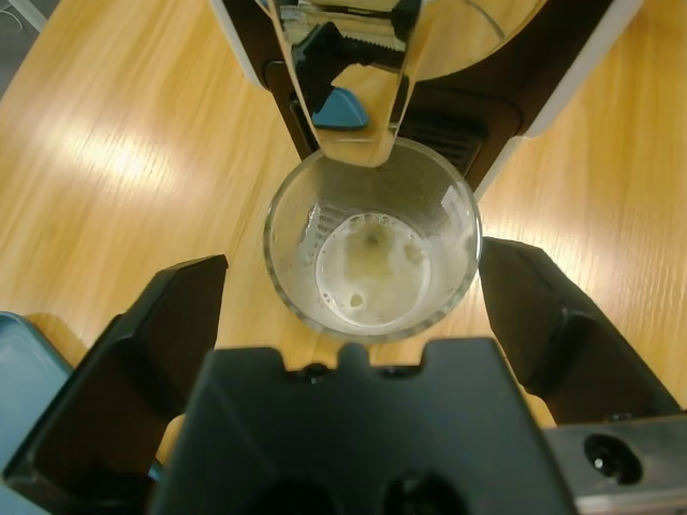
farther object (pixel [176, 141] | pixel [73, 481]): pixel [176, 141]
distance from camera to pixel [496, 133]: 4.1in
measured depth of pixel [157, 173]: 9.6in
